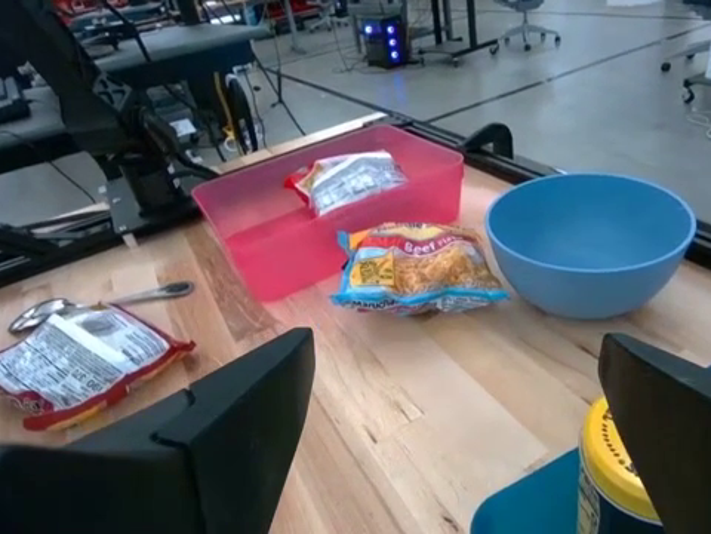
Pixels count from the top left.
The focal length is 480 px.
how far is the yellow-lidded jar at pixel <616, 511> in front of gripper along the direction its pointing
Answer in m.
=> 0.027 m
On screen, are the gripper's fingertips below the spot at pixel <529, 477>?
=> No
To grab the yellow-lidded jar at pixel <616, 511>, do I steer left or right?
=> Right
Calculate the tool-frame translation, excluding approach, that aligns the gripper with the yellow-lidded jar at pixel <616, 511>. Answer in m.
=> 0.057 m right and 0.077 m down
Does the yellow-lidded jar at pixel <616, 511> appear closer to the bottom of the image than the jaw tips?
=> Yes
